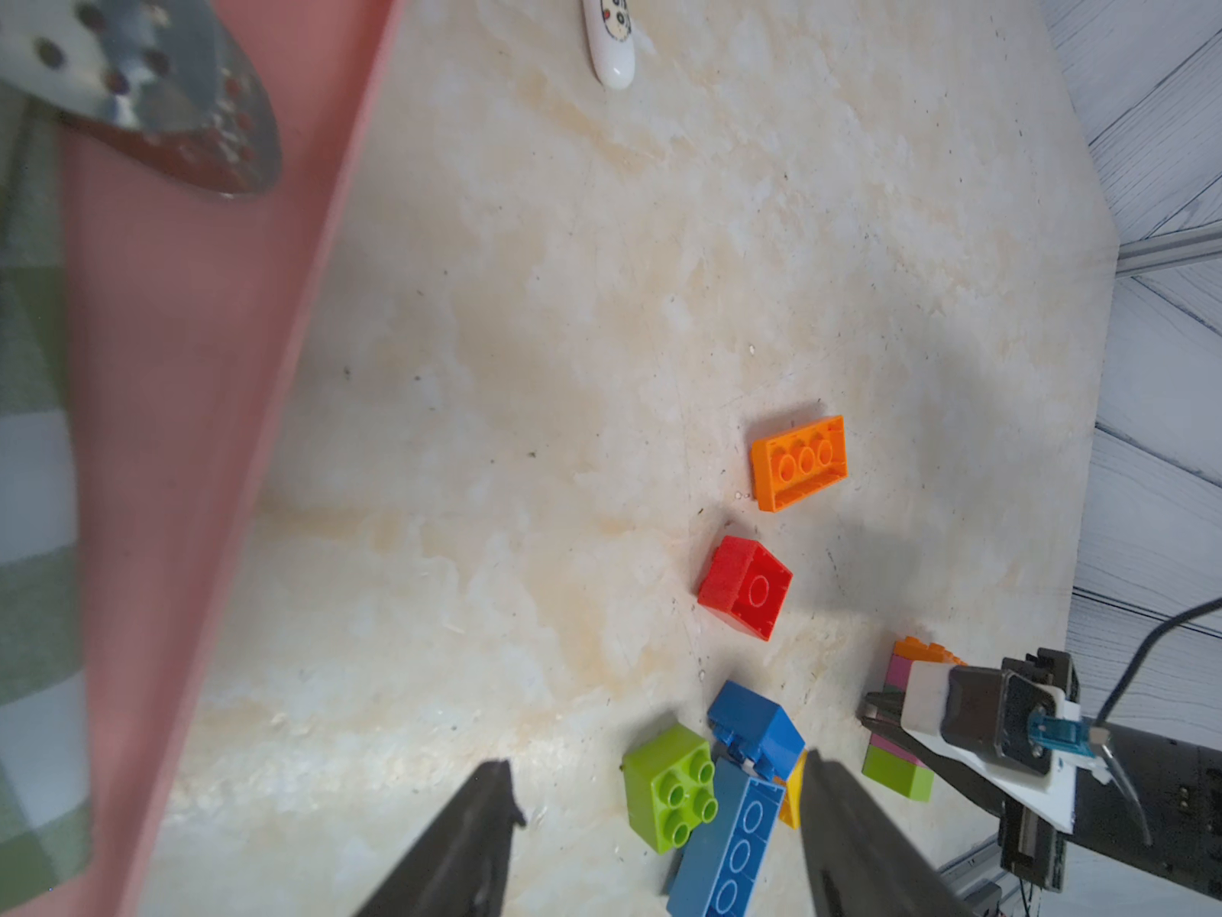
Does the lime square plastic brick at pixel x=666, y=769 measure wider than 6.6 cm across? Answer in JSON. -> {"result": false}
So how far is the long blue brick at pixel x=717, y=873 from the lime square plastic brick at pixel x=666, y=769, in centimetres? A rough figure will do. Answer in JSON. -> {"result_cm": 6}
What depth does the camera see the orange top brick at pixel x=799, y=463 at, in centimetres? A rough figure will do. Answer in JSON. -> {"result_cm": 25}
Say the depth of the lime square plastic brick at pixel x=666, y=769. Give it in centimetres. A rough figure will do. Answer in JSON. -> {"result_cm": 20}
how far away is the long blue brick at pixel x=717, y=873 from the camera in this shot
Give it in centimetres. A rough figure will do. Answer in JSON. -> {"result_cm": 22}
